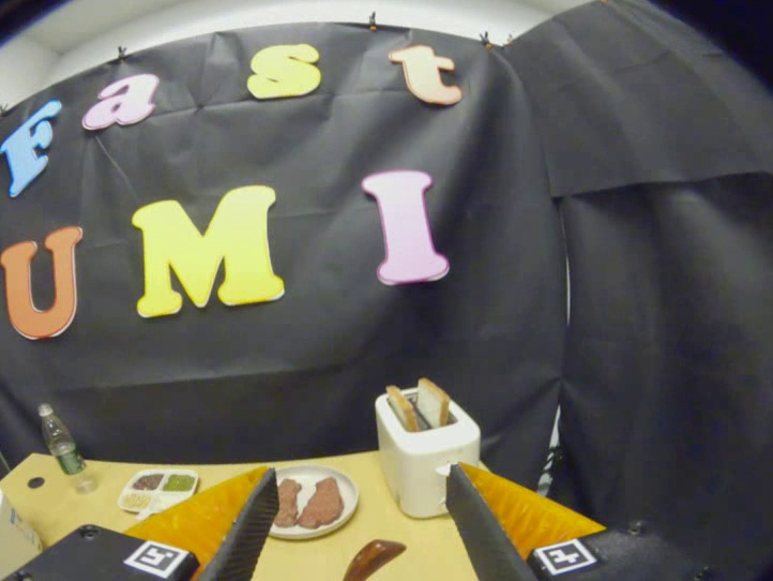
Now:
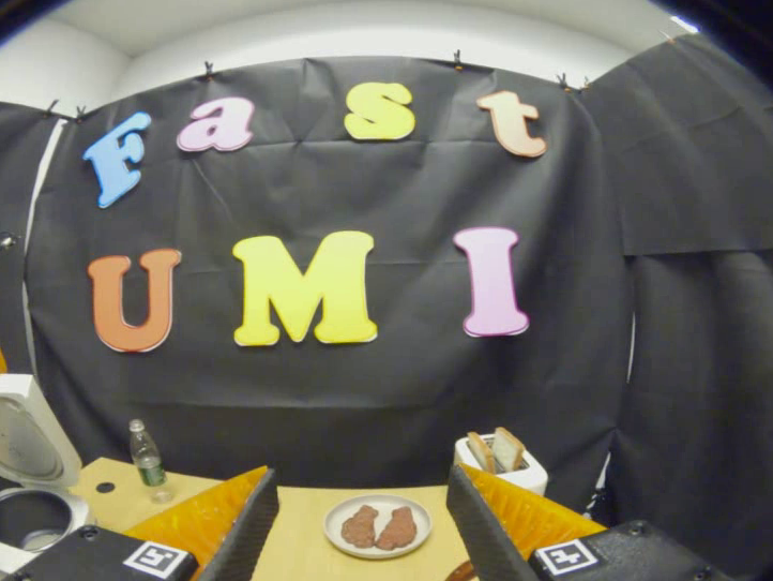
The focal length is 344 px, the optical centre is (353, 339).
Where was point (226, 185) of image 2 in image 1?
[127, 158]
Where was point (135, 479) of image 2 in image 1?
[58, 470]
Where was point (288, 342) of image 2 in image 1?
[192, 308]
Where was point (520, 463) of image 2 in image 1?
[447, 418]
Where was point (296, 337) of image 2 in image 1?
[199, 301]
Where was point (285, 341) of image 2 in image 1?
[188, 307]
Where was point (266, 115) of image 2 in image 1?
[169, 86]
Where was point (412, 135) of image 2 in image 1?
[318, 90]
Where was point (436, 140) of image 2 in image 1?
[343, 93]
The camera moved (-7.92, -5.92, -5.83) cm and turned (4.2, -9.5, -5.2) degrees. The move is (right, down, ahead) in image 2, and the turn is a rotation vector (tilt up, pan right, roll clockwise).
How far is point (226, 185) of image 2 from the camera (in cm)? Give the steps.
Match in image 1: (127, 158)
Lens distortion: too large to triangulate
Depth ≈ 81.3 cm
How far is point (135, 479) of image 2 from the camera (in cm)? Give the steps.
Match in image 1: (58, 470)
Lens distortion: too large to triangulate
Depth ≈ 69.1 cm
